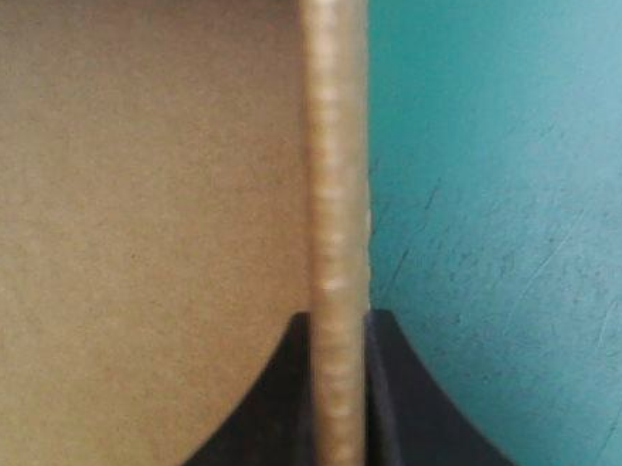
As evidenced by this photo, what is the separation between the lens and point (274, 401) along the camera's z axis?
0.297 feet

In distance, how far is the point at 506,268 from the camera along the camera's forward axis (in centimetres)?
34.1

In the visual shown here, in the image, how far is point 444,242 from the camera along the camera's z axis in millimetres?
340

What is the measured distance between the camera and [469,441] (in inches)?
3.21
